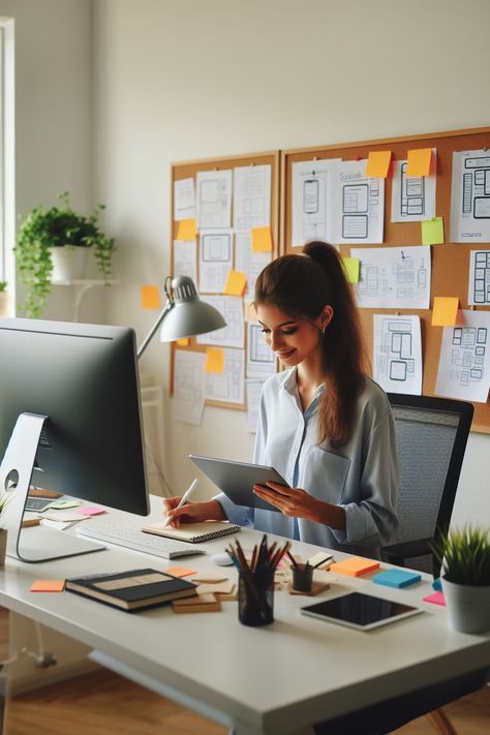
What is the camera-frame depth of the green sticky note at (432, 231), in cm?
302.1
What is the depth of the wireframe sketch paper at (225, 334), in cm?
379.9
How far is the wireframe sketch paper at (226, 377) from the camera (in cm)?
381.6
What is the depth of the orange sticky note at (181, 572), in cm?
183.7
